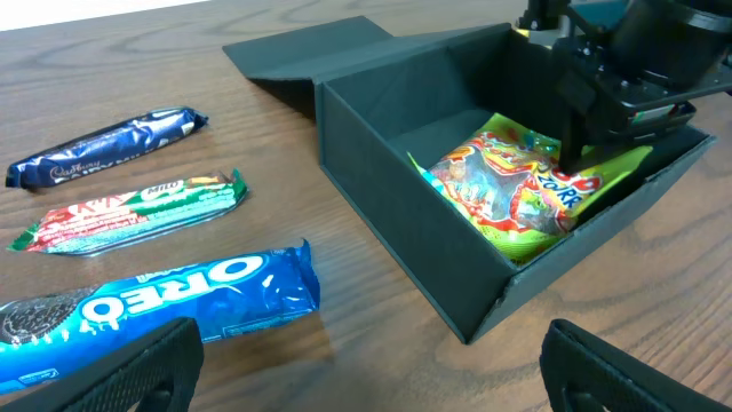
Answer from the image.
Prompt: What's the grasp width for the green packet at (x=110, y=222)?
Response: 3.3 cm

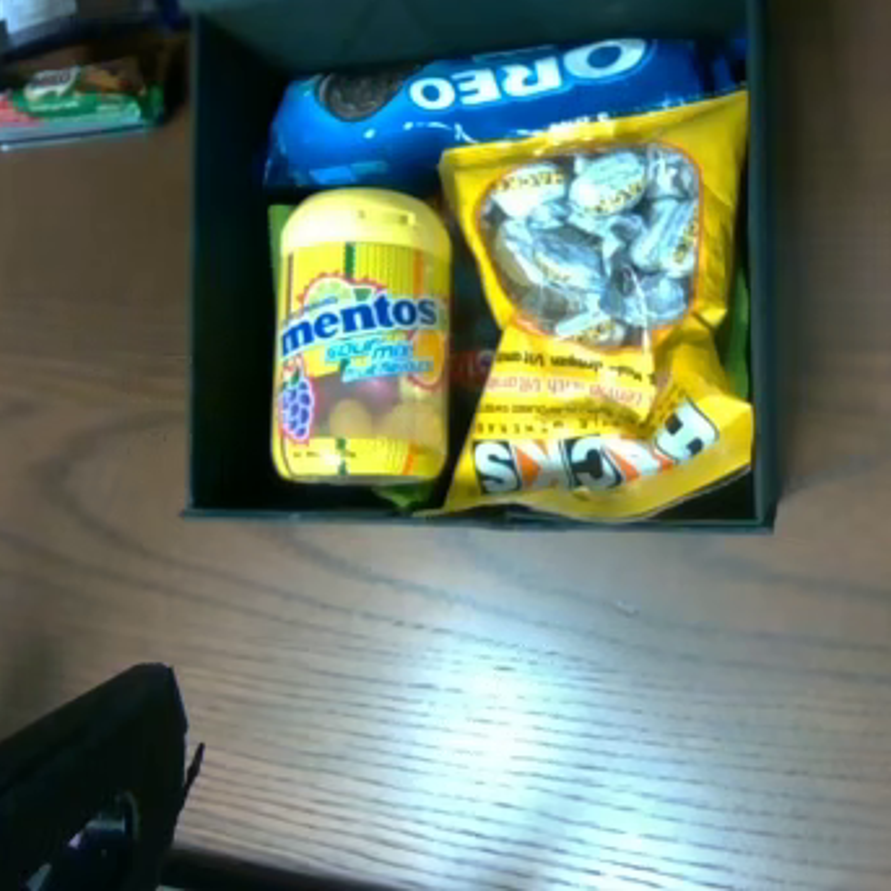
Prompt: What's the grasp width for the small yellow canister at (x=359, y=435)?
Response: 5.3 cm

